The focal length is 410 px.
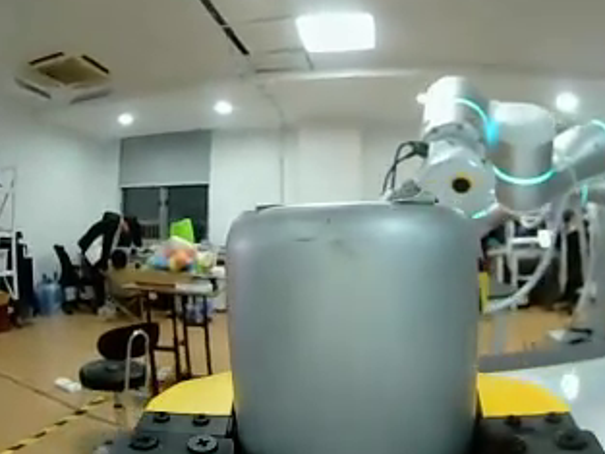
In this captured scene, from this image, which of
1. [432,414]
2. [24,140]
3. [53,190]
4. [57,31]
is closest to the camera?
[432,414]

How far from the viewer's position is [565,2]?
2183 mm

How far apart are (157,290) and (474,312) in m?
2.059

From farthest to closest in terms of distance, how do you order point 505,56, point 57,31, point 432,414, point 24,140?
1. point 24,140
2. point 505,56
3. point 57,31
4. point 432,414

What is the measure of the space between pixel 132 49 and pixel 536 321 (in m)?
4.587

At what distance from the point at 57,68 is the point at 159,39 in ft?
4.243

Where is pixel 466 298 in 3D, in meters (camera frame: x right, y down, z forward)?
(0.032, 0.015, 0.076)

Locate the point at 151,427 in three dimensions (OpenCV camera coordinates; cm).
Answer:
(-3.5, 4.5, 8.0)

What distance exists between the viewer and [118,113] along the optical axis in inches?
179.32

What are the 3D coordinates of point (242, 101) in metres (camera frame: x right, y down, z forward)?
(-0.708, -1.411, 4.478)

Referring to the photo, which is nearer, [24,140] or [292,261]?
[292,261]

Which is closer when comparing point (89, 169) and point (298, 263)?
point (298, 263)

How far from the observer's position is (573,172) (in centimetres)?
55.6

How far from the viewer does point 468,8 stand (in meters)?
2.526

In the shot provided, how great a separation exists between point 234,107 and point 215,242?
1.773m

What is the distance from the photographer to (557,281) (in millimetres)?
3949

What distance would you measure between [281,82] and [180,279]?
2630 mm

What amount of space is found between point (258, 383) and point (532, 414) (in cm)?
5.8

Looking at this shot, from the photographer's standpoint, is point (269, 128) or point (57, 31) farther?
point (269, 128)

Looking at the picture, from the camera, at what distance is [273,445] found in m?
0.074

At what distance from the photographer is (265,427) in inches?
2.97

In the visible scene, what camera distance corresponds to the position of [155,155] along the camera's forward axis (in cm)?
537.6

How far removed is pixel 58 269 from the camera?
466.4 cm
